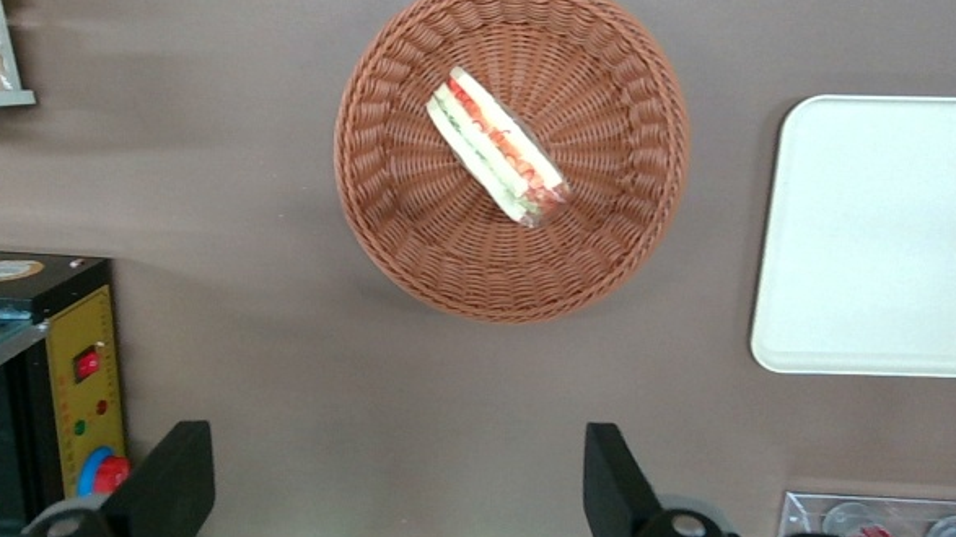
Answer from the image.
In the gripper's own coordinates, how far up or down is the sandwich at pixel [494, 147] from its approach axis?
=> up 6.1 cm
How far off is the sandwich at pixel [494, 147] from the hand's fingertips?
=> 34.5 cm
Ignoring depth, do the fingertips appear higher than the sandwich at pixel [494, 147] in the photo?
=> no
